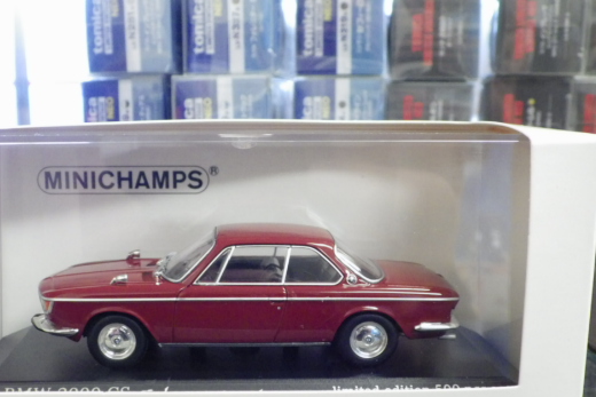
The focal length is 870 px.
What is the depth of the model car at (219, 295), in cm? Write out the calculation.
Opposite edges: (39, 301), (459, 295)
True size ≈ 10.6 cm
Size in pixels = √((459 - 39)² + (301 - 295)²) = 420 px
Distance from the camera = focal length · true size / size in pixels = 870 · 10.6 / 420 = 22.0 cm
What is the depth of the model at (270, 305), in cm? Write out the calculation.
Opposite edges: (40, 300), (458, 295)
True size ≈ 10.6 cm
Size in pixels = √((458 - 40)² + (300 - 295)²) = 418 px
Distance from the camera = focal length · true size / size in pixels = 870 · 10.6 / 418 = 22.1 cm
